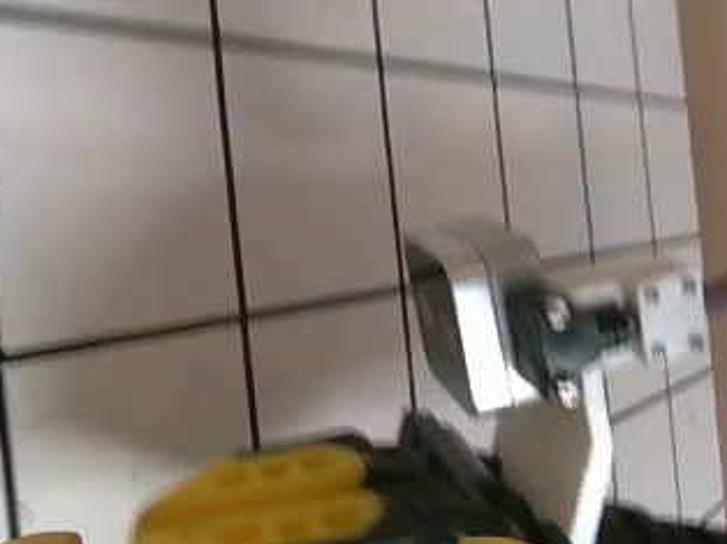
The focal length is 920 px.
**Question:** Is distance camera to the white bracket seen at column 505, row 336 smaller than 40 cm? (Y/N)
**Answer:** Y

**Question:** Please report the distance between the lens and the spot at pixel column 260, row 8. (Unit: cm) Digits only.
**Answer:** 34.4

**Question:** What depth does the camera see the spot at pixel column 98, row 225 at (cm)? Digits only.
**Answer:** 27.8

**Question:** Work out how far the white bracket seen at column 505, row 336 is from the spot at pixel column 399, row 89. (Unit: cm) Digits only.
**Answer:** 22.0

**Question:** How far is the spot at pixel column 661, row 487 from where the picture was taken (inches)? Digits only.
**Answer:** 25.0

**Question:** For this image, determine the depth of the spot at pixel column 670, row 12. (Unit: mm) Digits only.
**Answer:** 704

